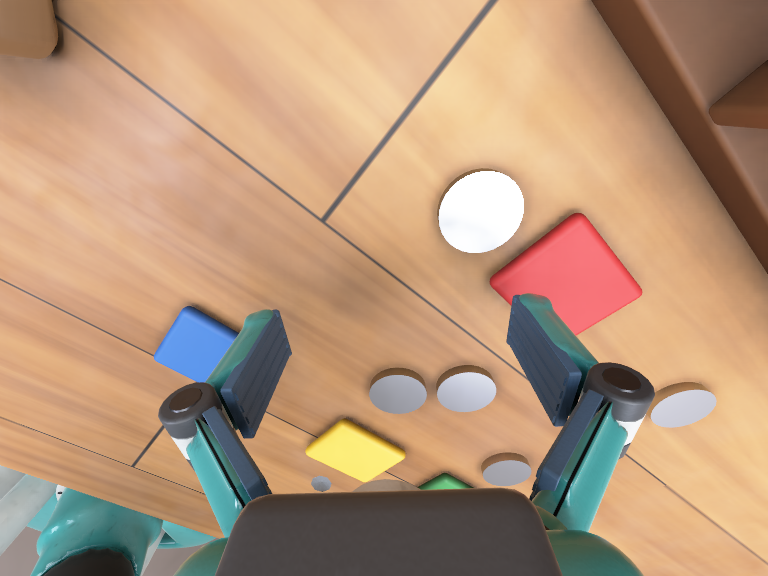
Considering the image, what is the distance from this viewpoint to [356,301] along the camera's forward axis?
6.57 inches

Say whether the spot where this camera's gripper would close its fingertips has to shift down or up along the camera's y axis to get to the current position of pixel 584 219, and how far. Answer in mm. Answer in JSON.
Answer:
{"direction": "up", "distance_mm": 45}

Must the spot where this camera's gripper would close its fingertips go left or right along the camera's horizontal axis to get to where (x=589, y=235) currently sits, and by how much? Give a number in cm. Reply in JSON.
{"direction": "right", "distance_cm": 8.5}

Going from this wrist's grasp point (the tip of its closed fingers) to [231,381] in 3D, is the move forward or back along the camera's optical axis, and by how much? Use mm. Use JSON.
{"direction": "back", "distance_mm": 39}

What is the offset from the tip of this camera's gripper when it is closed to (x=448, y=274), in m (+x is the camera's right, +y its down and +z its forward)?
(0.027, -0.023, 0.021)

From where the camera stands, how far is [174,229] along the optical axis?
148mm

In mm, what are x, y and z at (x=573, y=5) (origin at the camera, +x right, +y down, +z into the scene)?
(63, -94, 103)

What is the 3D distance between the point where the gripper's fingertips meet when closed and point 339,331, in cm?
5.3

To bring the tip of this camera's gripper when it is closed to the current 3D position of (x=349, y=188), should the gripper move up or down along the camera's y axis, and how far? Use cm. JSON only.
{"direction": "up", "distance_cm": 5.9}

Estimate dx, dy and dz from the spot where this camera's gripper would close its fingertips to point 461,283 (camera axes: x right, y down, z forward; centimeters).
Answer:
(3.5, -1.8, 2.4)

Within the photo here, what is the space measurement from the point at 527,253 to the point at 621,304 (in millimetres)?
57

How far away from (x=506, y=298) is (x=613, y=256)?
0.162 feet

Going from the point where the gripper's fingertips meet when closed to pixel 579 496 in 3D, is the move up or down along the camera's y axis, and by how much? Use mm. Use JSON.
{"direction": "down", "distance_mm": 29}

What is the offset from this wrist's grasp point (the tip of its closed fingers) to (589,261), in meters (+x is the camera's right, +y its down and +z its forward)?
(0.089, -0.028, 0.007)

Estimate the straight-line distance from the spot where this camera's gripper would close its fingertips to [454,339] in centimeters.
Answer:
5.7

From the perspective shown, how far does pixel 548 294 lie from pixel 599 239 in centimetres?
3.2

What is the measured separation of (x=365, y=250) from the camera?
0.496 ft

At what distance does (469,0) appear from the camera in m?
0.103

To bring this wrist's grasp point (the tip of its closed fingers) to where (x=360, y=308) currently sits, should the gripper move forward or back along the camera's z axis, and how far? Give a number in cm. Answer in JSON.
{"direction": "forward", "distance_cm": 3.4}

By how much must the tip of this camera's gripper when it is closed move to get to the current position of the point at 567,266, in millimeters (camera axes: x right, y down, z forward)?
(80, -26, 8)
